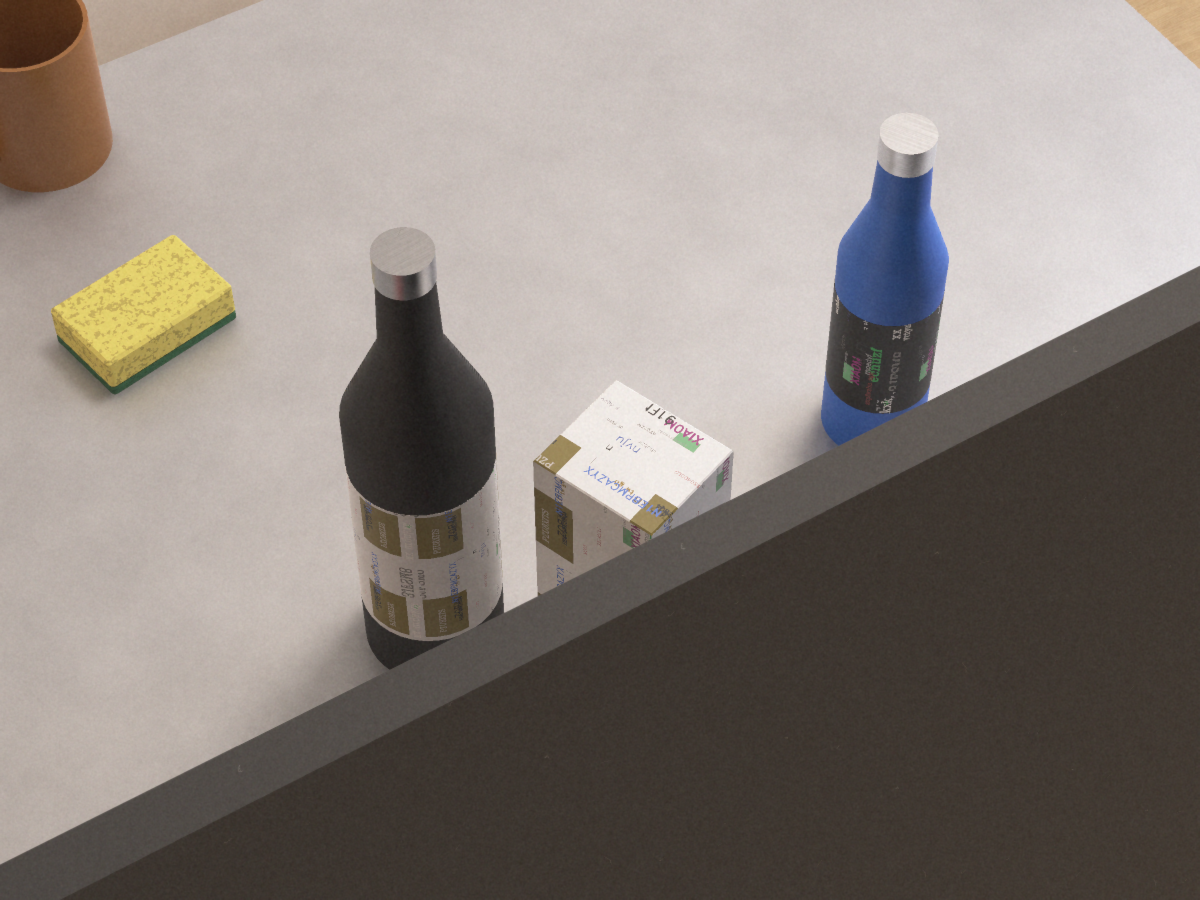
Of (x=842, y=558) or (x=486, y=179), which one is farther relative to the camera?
(x=486, y=179)

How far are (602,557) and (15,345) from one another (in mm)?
451

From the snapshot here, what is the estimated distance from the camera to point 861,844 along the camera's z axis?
1.067 metres

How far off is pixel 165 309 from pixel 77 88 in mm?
159

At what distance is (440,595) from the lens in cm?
135.5

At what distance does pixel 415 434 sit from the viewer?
1.262m

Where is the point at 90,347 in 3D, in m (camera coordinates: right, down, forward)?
(-0.295, -0.059, 1.527)

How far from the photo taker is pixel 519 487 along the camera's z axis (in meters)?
1.499

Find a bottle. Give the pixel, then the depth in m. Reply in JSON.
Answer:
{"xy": [419, 466], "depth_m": 1.270}

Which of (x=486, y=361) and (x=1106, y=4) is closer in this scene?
(x=486, y=361)

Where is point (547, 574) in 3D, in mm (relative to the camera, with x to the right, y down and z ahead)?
(-27, 64, 1353)

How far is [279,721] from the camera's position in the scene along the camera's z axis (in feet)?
4.601

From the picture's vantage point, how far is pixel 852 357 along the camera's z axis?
1.453 meters

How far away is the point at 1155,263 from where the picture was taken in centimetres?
160.5

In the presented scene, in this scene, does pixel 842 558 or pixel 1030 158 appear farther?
pixel 1030 158

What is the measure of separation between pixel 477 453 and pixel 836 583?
0.415 metres

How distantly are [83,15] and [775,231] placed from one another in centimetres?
44.0

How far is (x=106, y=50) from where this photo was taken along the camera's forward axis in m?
1.983
